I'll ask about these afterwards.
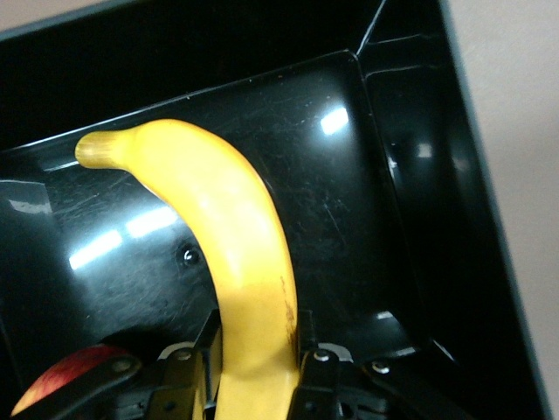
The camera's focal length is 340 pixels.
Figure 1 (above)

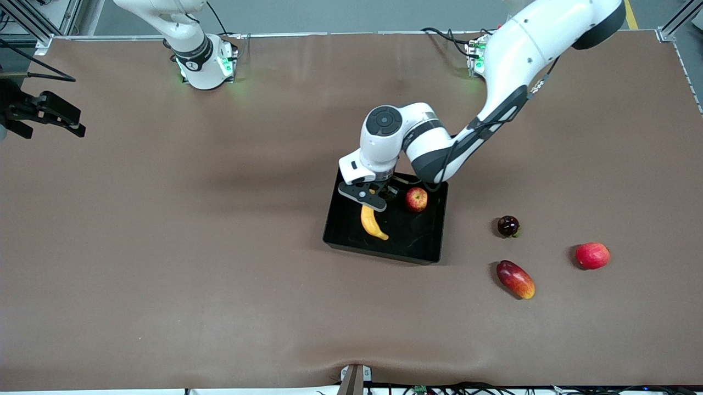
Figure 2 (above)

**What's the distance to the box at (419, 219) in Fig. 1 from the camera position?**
0.211 metres

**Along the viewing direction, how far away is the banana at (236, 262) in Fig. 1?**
0.132 metres

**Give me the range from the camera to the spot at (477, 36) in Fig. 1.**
0.230 metres

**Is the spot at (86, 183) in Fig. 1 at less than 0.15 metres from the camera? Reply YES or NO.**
NO

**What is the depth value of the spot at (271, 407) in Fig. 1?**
0.136 metres

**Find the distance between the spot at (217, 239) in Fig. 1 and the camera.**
0.133 metres

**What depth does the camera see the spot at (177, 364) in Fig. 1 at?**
0.113 metres

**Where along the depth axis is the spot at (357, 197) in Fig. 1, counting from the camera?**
0.237 metres

